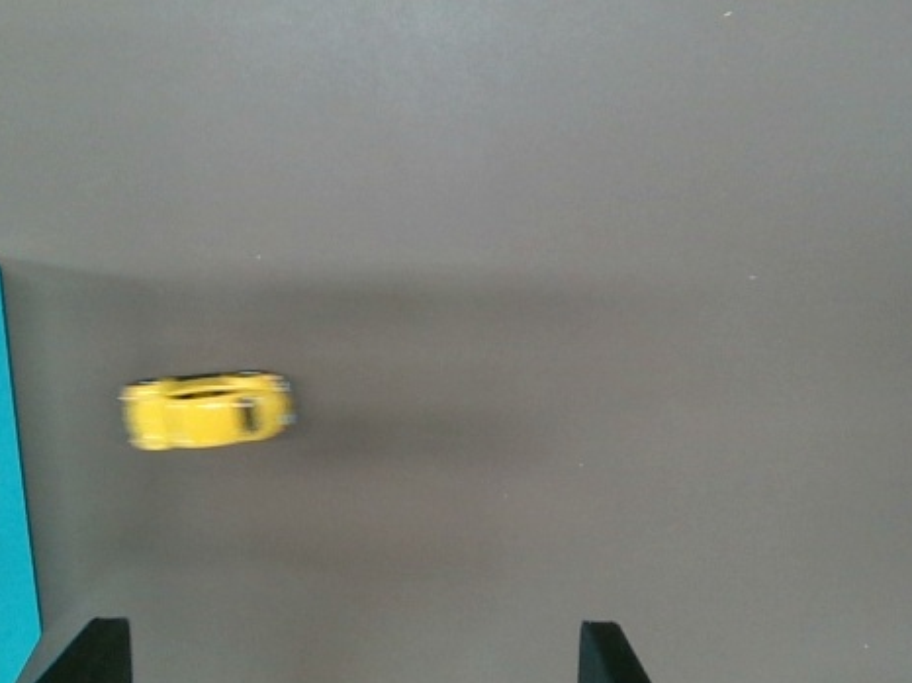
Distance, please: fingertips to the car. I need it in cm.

31.6

